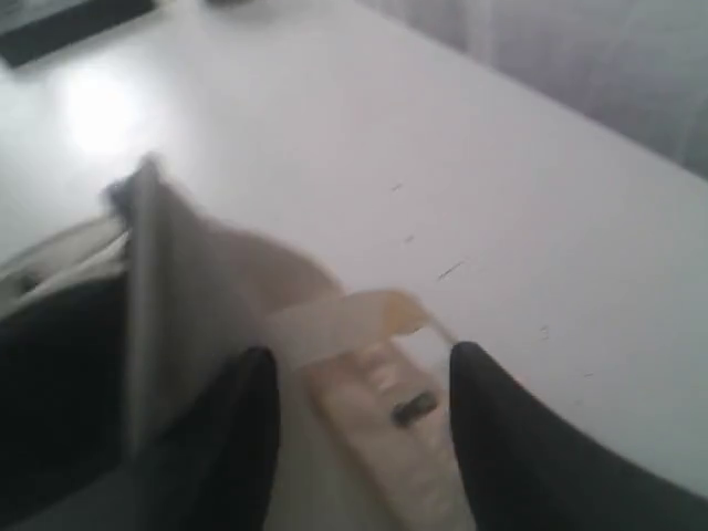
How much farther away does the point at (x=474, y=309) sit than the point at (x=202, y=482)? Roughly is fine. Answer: My estimate is 38cm.
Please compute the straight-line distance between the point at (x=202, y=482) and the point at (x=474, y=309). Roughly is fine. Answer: Just about 40cm.
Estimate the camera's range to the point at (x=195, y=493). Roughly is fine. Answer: 7cm, roughly.
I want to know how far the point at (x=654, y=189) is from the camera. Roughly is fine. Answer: Somewhere near 52cm.
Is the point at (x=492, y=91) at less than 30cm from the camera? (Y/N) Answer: N
